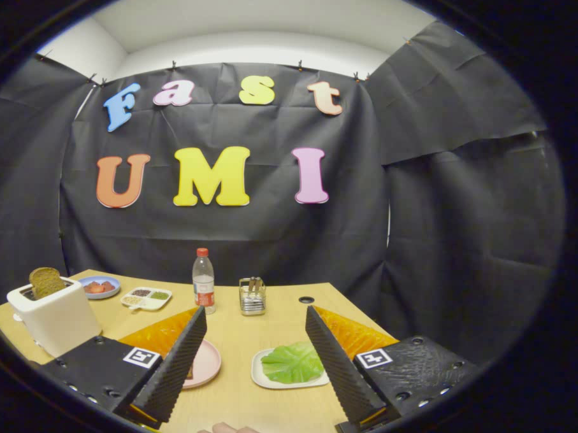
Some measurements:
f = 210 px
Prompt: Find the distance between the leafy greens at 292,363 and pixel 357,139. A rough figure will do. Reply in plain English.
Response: Straight line: 112 cm.

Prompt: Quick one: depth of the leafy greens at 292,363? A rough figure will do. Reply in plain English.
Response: About 31 cm.

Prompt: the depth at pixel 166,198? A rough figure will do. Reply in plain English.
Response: Close to 81 cm.

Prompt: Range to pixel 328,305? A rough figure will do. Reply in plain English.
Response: It's about 61 cm away.

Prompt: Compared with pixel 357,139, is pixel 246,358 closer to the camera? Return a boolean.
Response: true

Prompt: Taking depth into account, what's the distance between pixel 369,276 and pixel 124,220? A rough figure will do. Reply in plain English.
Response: My estimate is 127 cm.

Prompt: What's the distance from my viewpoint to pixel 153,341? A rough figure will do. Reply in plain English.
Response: Depth: 7 cm.

